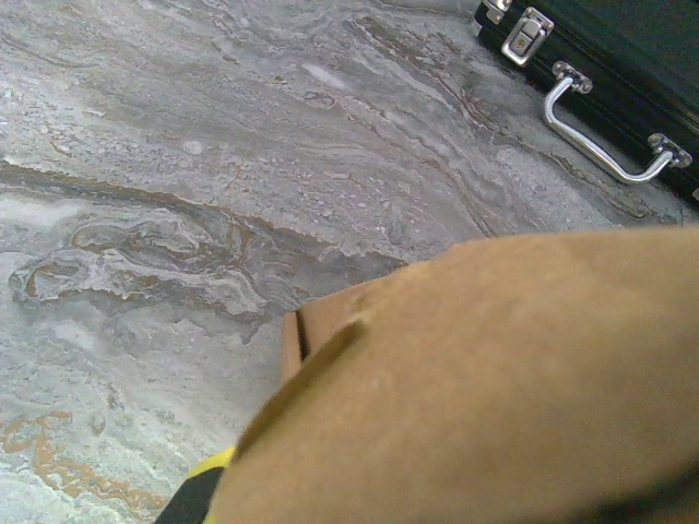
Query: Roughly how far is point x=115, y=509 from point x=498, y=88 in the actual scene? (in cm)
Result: 37.2
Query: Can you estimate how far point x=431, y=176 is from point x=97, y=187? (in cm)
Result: 19.2
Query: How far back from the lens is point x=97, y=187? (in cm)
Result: 20.8
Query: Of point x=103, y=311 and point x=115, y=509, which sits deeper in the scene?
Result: point x=103, y=311
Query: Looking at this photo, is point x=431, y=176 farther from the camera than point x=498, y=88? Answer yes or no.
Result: no
